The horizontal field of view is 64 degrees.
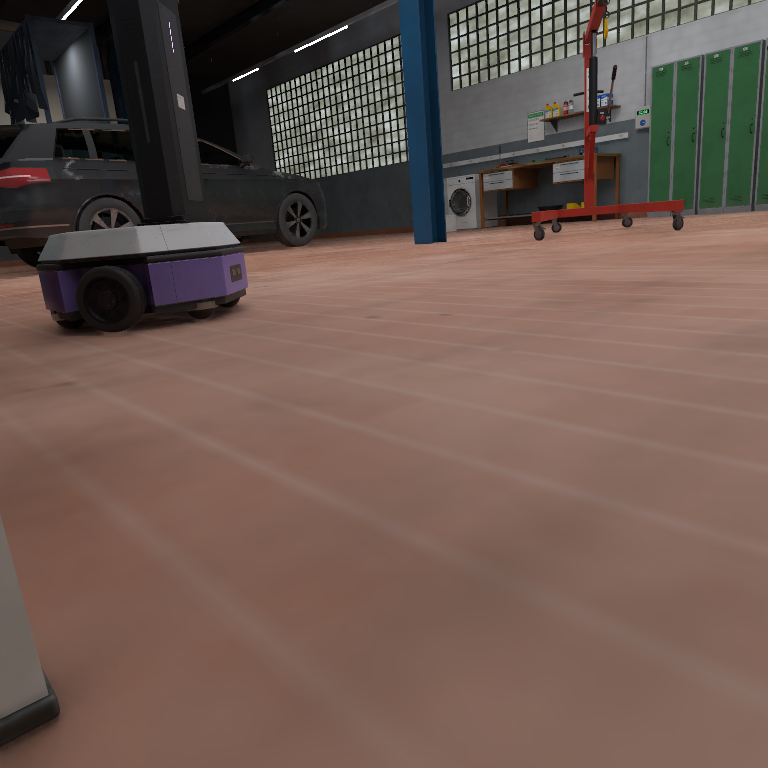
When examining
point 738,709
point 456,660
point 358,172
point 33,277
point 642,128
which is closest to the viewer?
point 738,709

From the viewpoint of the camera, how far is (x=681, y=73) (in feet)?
23.878

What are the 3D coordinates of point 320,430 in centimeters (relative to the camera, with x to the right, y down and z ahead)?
(-6.8, 4.9, 65.0)

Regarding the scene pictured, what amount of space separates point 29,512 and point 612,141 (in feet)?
30.939

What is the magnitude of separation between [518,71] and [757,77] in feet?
11.998

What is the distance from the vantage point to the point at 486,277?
2.097 m

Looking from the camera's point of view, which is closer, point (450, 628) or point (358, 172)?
point (450, 628)

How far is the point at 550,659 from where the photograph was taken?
291mm

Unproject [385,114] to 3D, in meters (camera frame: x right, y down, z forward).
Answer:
(0.029, -5.176, 11.734)

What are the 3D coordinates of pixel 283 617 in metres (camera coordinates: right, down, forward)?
(-0.056, 0.130, 0.340)

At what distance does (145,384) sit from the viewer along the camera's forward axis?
36.60 inches

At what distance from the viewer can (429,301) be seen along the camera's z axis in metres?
1.603

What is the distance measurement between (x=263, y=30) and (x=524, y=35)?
220.31 inches

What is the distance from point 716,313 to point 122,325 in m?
1.309

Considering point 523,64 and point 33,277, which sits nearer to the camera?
point 33,277

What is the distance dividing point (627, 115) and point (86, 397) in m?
9.089

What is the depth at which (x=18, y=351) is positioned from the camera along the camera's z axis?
134.7 centimetres

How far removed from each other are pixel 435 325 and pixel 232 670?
3.227 ft

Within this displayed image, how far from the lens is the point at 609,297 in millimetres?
1412

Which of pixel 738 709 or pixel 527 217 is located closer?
pixel 738 709

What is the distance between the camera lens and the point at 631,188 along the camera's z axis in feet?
27.857

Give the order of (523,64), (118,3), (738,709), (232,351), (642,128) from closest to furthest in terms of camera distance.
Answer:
(738,709)
(232,351)
(118,3)
(642,128)
(523,64)

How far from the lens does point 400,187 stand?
11809 millimetres
